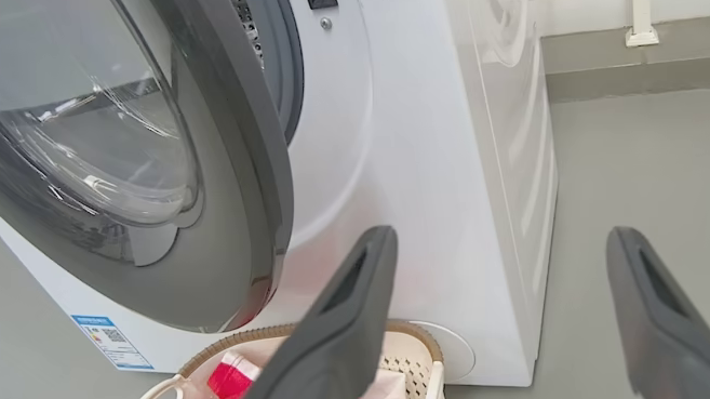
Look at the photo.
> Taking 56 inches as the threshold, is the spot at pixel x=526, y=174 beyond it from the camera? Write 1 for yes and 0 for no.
0
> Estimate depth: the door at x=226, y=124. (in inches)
12.5 inches
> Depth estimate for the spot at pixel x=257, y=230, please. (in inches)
14.7 inches
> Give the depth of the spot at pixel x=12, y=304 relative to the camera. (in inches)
48.2 inches
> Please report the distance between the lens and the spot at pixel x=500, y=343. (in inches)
22.2 inches
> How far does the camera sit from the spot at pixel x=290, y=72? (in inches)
18.7 inches
